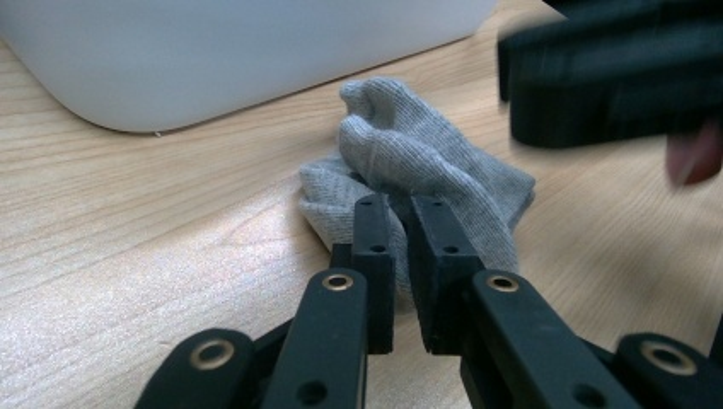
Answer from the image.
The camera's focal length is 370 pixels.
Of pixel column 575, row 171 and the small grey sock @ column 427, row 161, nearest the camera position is the small grey sock @ column 427, row 161.
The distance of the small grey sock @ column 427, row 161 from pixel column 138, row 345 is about 8.7 cm.
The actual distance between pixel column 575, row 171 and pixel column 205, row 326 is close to 21.3 cm.
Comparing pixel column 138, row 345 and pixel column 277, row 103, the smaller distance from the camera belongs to pixel column 138, row 345.
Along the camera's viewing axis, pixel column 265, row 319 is 10.7 cm out.
